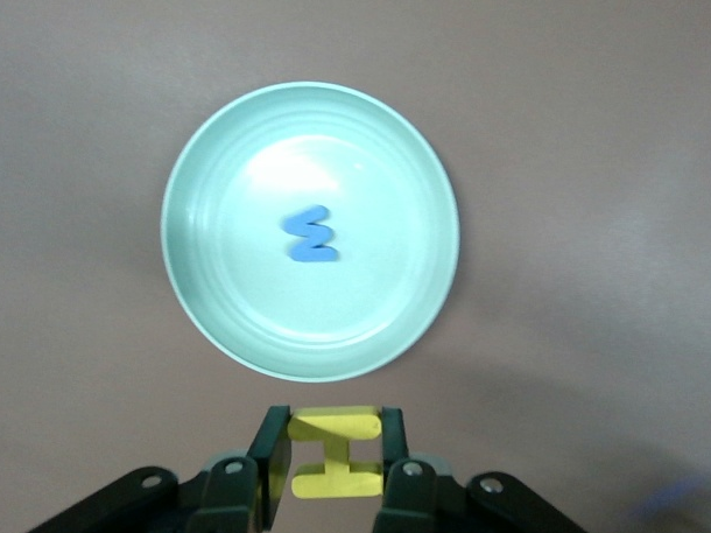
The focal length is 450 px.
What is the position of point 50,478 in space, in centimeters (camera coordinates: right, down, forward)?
(-25.4, 17.7, 37.4)

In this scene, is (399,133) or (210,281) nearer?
(399,133)

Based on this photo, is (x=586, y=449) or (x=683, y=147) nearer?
(x=683, y=147)

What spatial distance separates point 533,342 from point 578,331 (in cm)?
3.3

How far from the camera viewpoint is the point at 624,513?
339mm

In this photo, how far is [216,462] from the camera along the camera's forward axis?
4.75 inches

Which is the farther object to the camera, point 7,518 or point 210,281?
point 7,518

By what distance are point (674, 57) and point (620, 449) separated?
0.276 metres

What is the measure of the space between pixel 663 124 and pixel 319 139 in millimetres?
230

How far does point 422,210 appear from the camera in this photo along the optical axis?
306mm

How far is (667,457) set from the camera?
1.081 ft

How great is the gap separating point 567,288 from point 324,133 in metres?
0.202

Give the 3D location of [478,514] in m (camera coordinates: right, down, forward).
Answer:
(0.029, 0.058, 0.103)

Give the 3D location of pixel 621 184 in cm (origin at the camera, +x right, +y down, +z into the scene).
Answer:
(18.1, -5.6, 30.4)

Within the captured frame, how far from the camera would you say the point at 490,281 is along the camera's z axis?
0.321 m

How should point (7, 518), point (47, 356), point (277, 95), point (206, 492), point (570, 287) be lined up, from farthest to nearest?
point (7, 518) > point (47, 356) > point (570, 287) > point (277, 95) > point (206, 492)

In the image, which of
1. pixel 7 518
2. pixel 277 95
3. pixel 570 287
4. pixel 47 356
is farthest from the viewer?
pixel 7 518

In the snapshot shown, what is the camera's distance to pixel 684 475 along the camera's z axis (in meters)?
0.330

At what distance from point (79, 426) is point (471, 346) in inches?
12.57

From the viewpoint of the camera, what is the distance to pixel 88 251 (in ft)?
1.126

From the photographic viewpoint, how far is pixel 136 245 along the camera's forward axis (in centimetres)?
33.9

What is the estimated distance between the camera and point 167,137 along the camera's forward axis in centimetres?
32.6

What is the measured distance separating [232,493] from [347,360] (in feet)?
0.710
